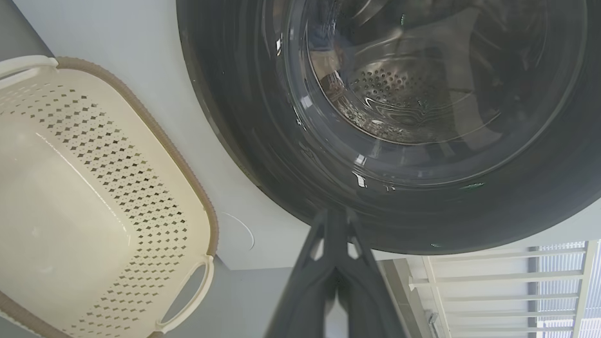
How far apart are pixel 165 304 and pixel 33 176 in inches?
8.97

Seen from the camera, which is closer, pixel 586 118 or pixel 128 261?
pixel 586 118

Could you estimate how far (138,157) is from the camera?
0.44m

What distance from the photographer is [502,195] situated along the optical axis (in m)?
0.33

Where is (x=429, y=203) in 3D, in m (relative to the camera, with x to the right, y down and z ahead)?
(0.158, 0.044, 0.369)

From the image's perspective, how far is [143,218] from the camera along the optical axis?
0.50 m

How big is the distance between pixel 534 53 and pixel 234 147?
0.34 m

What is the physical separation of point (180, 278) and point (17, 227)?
191 mm

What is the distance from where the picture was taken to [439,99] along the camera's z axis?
0.35m

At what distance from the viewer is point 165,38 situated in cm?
36.3

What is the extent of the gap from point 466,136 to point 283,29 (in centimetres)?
24.5

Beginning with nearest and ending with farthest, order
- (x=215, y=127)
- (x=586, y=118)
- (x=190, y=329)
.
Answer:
1. (x=586, y=118)
2. (x=215, y=127)
3. (x=190, y=329)

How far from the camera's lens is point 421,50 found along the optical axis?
1.078ft

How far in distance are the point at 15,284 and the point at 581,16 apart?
0.64m

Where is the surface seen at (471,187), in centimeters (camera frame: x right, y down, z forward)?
(20.3, 2.3, 34.9)

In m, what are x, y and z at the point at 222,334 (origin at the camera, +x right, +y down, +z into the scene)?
(-0.143, 0.310, 0.612)

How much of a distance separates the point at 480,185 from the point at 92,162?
0.50 m

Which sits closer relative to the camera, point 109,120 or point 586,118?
point 586,118

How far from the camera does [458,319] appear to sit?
6.165ft

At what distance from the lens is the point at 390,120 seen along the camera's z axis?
38.6cm

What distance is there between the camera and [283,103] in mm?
355

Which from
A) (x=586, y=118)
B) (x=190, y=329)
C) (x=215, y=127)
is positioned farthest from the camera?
(x=190, y=329)
